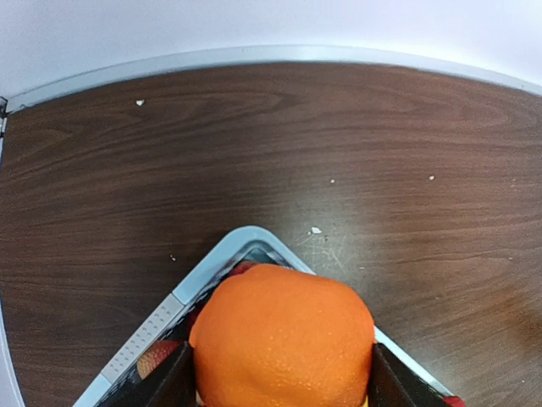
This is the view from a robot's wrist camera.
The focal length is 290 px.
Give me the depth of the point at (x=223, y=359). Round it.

3 in.

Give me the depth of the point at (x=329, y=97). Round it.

11 in.

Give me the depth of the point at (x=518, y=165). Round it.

11 in.

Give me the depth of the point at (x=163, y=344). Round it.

6 in.

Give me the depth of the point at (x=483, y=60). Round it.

11 in.

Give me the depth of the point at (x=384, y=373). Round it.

3 in.

